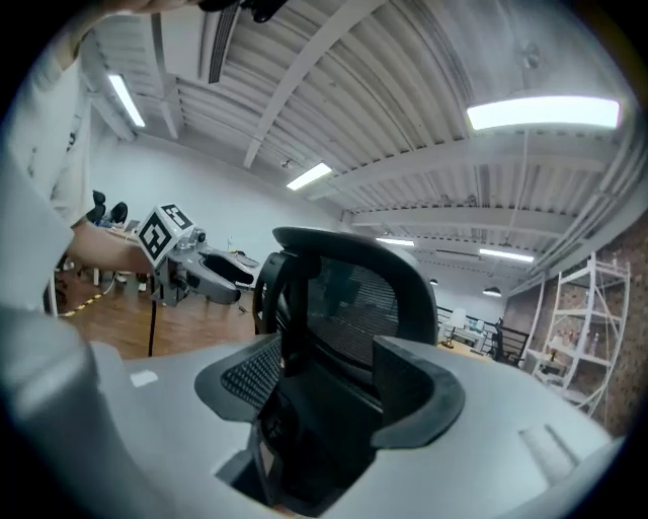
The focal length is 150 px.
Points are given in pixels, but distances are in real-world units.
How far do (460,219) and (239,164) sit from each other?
4794 millimetres

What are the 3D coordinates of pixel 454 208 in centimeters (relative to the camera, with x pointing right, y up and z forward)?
(263.1, 102.1, 250.9)

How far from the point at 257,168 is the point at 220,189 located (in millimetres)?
970

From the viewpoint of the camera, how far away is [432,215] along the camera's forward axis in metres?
2.861

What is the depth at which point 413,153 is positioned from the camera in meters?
1.725

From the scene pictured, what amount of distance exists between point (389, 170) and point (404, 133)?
58.8 cm

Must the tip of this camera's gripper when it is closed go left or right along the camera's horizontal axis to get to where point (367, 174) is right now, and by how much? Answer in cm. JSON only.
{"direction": "right", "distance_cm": 71.4}

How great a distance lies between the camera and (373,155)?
2164 mm

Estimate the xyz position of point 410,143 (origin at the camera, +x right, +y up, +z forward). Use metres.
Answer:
(1.161, 1.569, 1.643)

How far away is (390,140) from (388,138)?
43mm

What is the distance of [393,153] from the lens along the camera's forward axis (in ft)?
6.443

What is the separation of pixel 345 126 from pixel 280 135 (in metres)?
1.197

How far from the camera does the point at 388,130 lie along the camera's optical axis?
1592mm

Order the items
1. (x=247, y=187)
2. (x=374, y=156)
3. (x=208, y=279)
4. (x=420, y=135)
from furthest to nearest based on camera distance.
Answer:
(x=247, y=187)
(x=374, y=156)
(x=420, y=135)
(x=208, y=279)

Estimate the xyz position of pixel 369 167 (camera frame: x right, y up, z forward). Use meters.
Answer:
(0.747, 1.555, 2.358)

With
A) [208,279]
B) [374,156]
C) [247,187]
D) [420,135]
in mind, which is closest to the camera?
[208,279]

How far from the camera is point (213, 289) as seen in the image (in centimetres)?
18.3

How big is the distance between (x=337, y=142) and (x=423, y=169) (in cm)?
138.2

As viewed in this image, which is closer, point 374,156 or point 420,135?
point 420,135

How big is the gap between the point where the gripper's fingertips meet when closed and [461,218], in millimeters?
3618

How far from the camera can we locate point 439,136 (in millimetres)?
1322

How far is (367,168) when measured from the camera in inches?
94.32

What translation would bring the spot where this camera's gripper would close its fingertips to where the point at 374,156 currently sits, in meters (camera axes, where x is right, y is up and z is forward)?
(0.802, 1.719, 2.074)

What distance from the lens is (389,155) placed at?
6.683 ft

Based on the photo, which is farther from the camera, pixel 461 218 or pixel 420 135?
pixel 461 218
